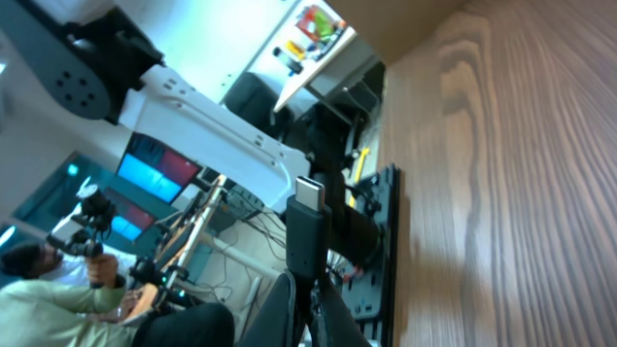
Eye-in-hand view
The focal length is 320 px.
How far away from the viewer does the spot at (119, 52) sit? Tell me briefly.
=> Close to 281mm.
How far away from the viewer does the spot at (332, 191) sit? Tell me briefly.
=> Close to 364mm.
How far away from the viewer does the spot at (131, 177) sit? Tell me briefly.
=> Close to 1533mm.
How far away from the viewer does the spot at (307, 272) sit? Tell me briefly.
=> Close to 86mm.
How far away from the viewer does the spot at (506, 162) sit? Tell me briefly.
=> Close to 362mm.
